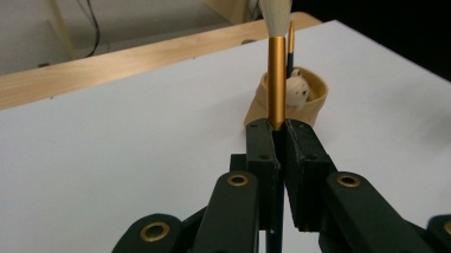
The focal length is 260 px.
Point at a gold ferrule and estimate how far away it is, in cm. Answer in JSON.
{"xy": [276, 80], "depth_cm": 9.9}
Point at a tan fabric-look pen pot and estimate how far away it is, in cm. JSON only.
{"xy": [314, 80], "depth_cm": 29.7}
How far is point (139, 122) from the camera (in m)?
0.30
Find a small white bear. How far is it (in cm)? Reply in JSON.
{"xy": [297, 84], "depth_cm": 23.3}
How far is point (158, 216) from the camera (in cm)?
6.3
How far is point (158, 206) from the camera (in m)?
0.24
